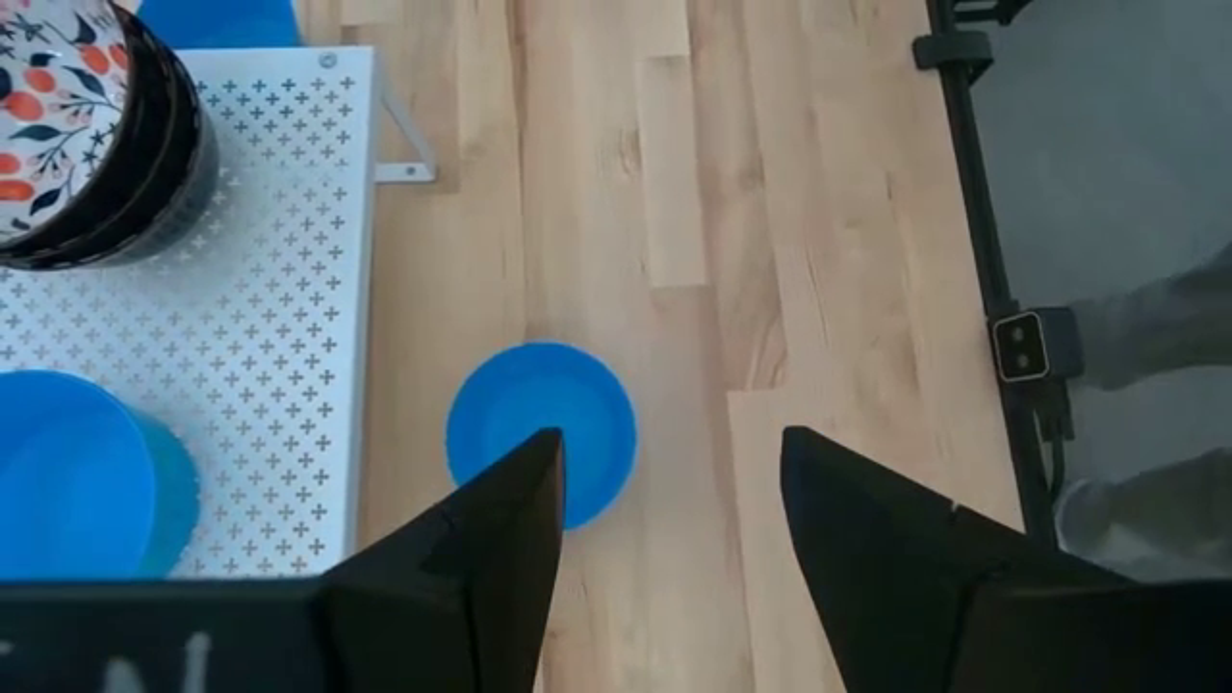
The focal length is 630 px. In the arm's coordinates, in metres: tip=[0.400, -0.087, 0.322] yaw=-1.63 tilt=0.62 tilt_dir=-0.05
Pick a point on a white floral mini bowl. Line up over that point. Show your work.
White floral mini bowl: at (62, 35)
Going straight down, the gripper lands at: (639, 507)
Offset right in the picture ≈ -0.259 m
Offset up in the picture ≈ 0.197 m
Picture right, in the arm's axes = (cos(yaw), sin(yaw)) = (cos(-1.63), sin(-1.63)) = (-0.059, -0.998)
Picture up, in the arm's axes = (-sin(yaw), cos(yaw)) = (0.998, -0.059)
Move = offset right · picture right + offset up · picture up = -0.259 · (-0.059, -0.998) + 0.197 · (0.998, -0.059) = (0.212, 0.247) m
Goal = tip + move = (0.400, -0.087) + (0.212, 0.247) = (0.612, 0.160) m
Distance to move = √(0.212² + 0.247²) = 0.326 m
Lined up to begin with (within 0.02 m)? 0.326 ≥ 0.02, so no
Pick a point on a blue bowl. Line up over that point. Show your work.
Blue bowl: at (101, 509)
Going straight down, the gripper lands at: (639, 507)
Offset right in the picture ≈ -0.260 m
Offset up in the picture ≈ -0.005 m
Picture right, in the arm's axes = (cos(yaw), sin(yaw)) = (cos(-1.63), sin(-1.63)) = (-0.059, -0.998)
Picture up, in the arm's axes = (-sin(yaw), cos(yaw)) = (0.998, -0.059)
Move = offset right · picture right + offset up · picture up = -0.260 · (-0.059, -0.998) + (-0.005) · (0.998, -0.059) = (0.010, 0.260) m
Goal = tip + move = (0.400, -0.087) + (0.010, 0.260) = (0.410, 0.173) m
Distance to move = √(0.010² + 0.260²) = 0.260 m
Lined up to begin with (within 0.02 m)? 0.260 ≥ 0.02, so no
